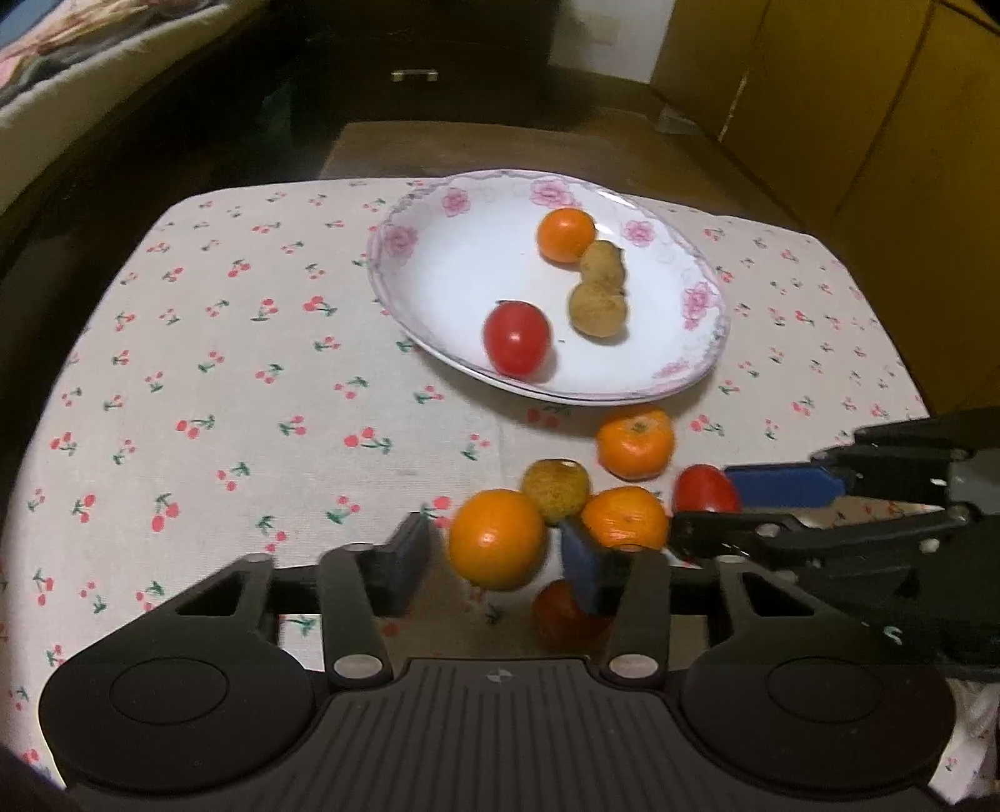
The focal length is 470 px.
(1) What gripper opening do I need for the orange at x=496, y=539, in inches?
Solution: 1.3 inches
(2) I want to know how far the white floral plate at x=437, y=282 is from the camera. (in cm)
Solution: 23.3 centimeters
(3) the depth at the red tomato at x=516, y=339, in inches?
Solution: 7.4 inches
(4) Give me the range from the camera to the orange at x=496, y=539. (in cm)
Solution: 14.5 centimeters
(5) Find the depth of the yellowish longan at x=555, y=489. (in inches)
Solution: 6.5 inches
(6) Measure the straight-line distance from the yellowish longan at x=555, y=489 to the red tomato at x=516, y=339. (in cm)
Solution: 6.3 centimeters
